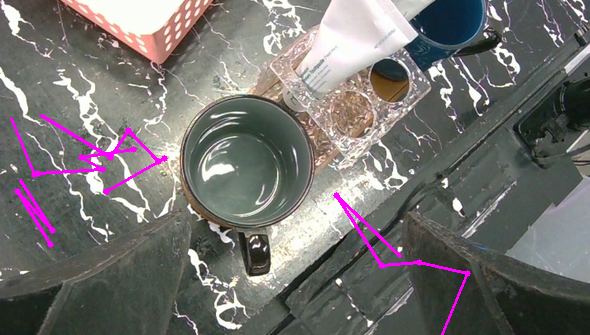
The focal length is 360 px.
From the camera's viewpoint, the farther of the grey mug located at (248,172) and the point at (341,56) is the grey mug located at (248,172).
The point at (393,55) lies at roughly 286 mm from the camera.
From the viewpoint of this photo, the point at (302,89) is 265 mm away.
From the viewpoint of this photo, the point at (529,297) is 67 mm away.
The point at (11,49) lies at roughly 316 mm from the camera.
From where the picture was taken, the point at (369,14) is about 189 mm away.
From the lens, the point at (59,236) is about 304 mm away.
